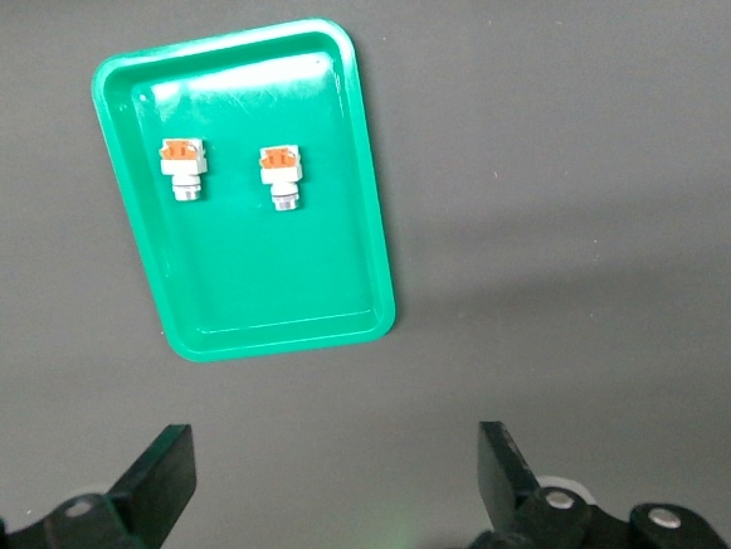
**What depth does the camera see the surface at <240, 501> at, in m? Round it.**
About 0.66 m.

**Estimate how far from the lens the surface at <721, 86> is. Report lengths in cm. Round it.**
The camera is 47 cm from the surface at <721, 86>.

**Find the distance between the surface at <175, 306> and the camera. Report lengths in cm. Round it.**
Close to 55 cm.

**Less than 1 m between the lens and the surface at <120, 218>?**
Yes

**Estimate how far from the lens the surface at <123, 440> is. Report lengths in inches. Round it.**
25 in.

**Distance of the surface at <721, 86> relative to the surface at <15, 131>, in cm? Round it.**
Roughly 73 cm.

